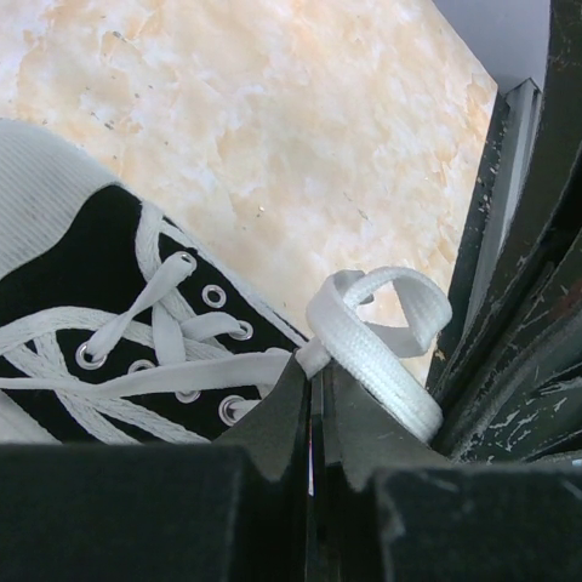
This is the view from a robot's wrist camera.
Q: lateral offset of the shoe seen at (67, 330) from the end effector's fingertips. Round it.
left by 0.07 metres
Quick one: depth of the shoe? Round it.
roughly 0.15 metres
